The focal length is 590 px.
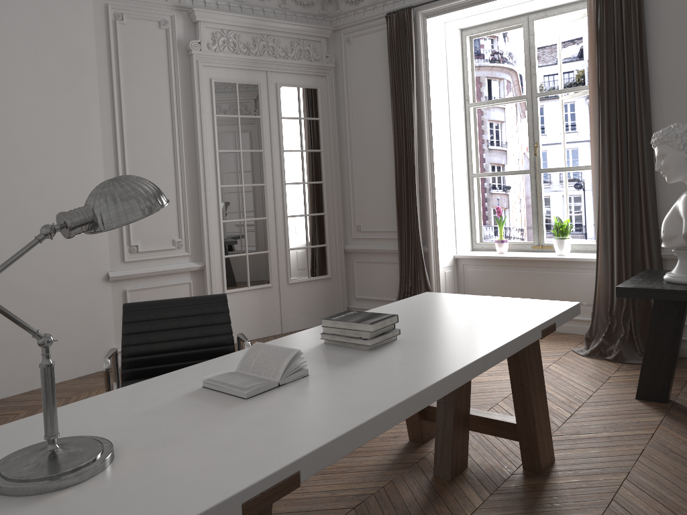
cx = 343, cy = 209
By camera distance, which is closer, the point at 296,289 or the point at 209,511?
the point at 209,511

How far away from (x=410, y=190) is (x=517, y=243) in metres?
1.22

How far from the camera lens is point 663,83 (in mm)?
4463

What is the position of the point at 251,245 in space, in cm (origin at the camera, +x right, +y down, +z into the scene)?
(-89, 35, 578)

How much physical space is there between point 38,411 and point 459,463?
9.54 feet

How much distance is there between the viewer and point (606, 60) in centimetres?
457

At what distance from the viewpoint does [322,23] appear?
6.35 m

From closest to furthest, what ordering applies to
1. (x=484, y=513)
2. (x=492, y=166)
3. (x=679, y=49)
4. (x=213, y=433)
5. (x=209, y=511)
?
(x=209, y=511)
(x=213, y=433)
(x=484, y=513)
(x=679, y=49)
(x=492, y=166)

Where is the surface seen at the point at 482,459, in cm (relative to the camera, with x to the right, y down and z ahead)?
(69, 125, 297)

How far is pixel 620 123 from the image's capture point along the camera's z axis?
4518 millimetres

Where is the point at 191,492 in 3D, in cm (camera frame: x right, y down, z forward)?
(-32, 60, 126)

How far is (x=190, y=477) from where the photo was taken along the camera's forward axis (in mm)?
1327

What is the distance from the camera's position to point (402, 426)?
3.45 meters

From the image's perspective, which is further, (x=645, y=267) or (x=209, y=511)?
(x=645, y=267)

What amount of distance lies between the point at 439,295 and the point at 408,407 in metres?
1.71

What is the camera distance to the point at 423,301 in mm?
3274

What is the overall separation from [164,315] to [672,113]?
3.90 m

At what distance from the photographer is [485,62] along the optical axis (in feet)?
29.1

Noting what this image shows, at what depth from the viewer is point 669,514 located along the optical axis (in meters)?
2.39

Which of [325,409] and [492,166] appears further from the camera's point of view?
[492,166]

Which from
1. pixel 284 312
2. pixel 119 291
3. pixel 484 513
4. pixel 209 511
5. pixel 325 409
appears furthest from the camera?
pixel 284 312

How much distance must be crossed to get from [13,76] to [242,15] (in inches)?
83.0

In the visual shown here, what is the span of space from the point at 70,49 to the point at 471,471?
4314 mm
